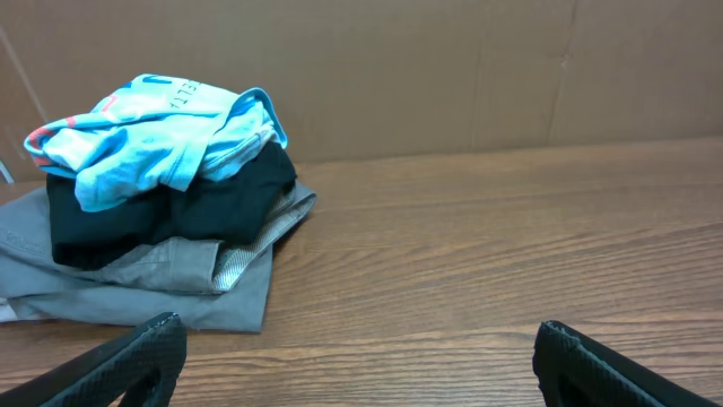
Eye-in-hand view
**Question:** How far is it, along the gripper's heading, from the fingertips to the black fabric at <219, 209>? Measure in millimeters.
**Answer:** Something like 215 millimeters.

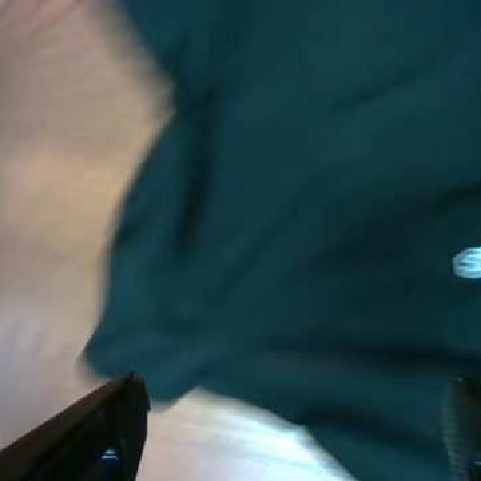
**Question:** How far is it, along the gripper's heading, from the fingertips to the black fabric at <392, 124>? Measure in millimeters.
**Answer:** Something like 192 millimeters.

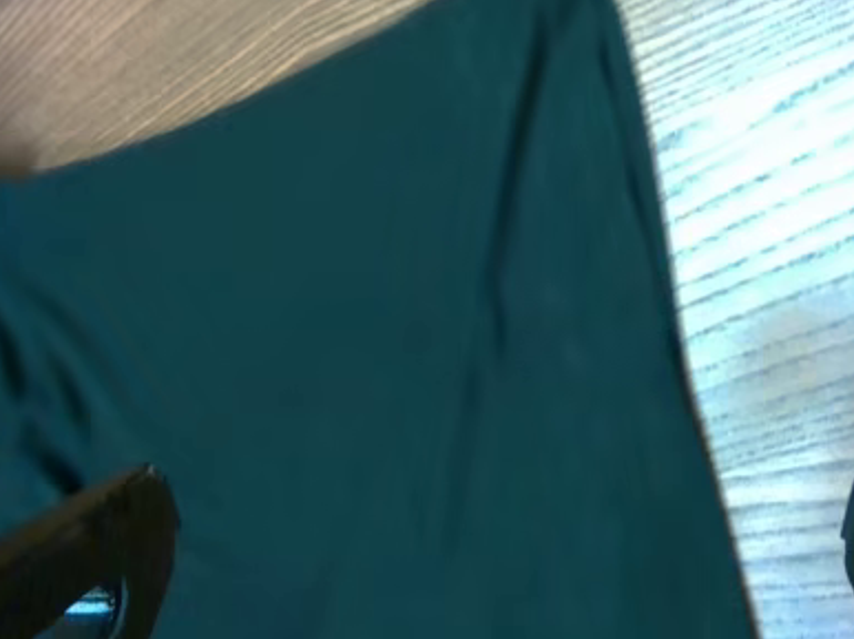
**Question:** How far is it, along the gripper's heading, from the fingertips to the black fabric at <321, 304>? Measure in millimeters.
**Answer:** Something like 215 millimeters.

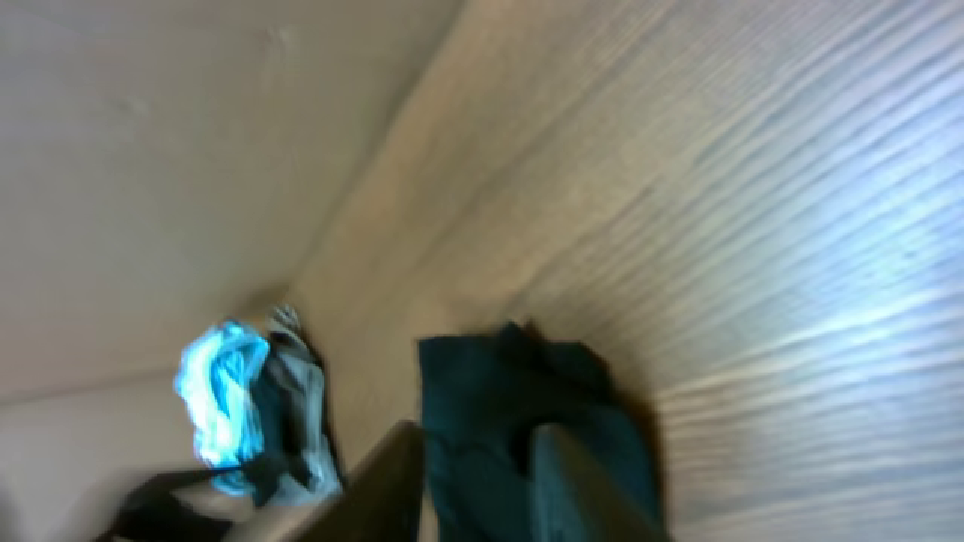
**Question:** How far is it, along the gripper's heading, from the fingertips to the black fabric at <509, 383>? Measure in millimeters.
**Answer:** Something like 259 millimeters.

